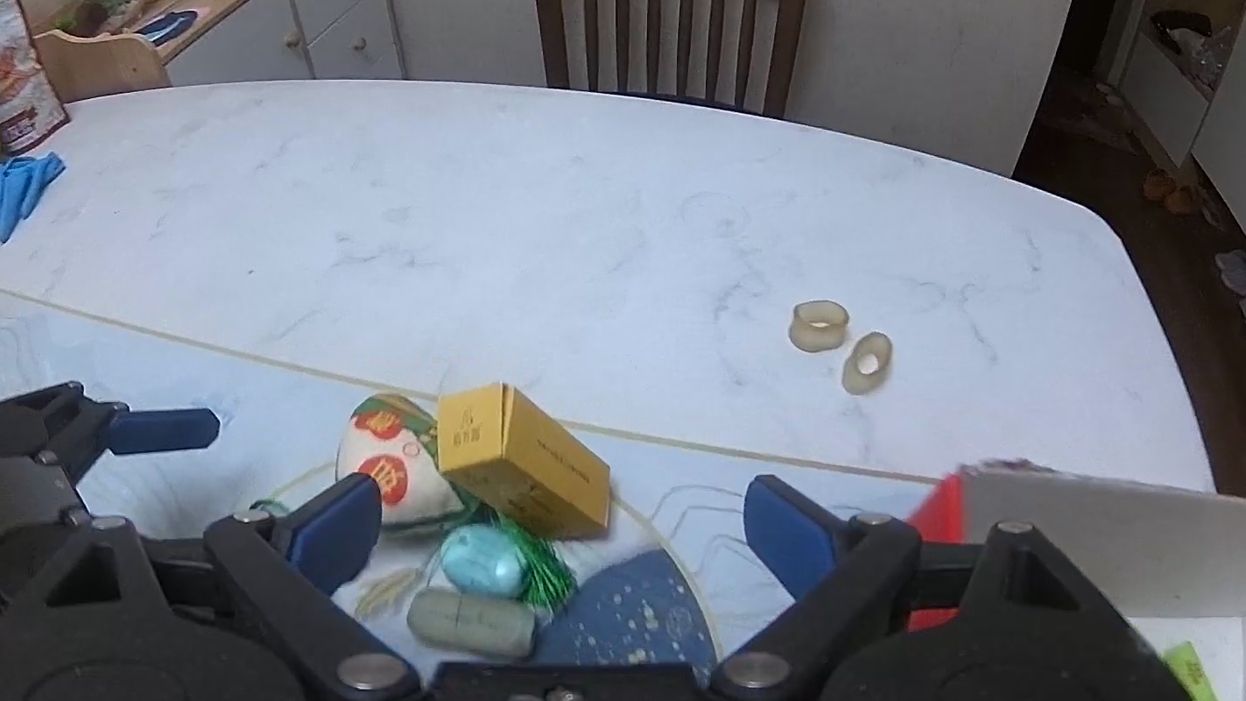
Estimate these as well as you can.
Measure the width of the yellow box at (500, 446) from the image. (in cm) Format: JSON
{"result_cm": 4}
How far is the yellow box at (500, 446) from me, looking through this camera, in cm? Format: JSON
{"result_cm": 22}
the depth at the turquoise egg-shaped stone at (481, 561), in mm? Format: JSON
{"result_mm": 251}
